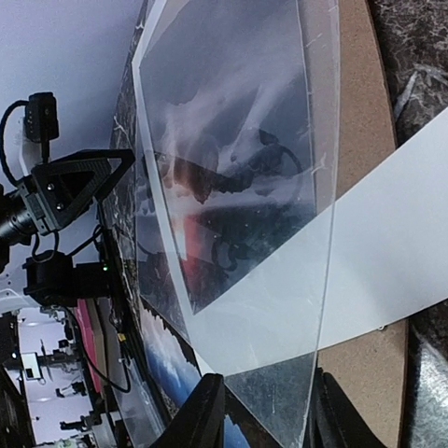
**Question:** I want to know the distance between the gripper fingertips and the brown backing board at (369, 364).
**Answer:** 4.4 cm

